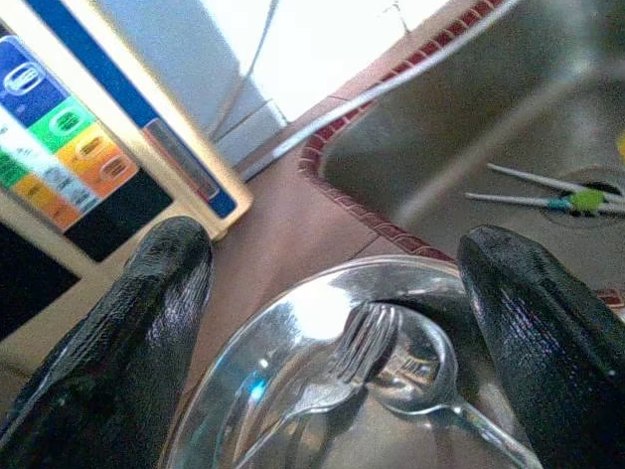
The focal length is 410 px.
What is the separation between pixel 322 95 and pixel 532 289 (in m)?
0.447

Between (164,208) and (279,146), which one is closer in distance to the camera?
(164,208)

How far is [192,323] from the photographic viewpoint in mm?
86

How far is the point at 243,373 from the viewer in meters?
0.196

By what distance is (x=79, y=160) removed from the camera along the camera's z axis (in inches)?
10.08

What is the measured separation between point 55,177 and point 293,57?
0.972 feet

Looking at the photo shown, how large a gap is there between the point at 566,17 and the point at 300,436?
529 millimetres

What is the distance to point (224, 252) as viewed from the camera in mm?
338

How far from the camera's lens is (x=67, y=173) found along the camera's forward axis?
255 millimetres

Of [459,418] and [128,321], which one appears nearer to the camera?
[128,321]

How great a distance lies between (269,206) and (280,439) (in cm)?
21.6

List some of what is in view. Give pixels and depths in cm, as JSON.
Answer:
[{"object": "fork", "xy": [343, 366], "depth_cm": 18.4}]

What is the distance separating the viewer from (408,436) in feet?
0.523

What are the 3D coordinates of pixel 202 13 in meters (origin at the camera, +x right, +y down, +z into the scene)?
(-0.112, -0.225, 0.401)

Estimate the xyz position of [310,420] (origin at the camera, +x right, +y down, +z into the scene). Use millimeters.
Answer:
(-1, 84, 178)

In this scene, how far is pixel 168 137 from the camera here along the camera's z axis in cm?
27.6

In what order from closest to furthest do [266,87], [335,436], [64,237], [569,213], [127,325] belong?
[127,325] → [335,436] → [64,237] → [569,213] → [266,87]

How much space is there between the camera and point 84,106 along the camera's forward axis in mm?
248
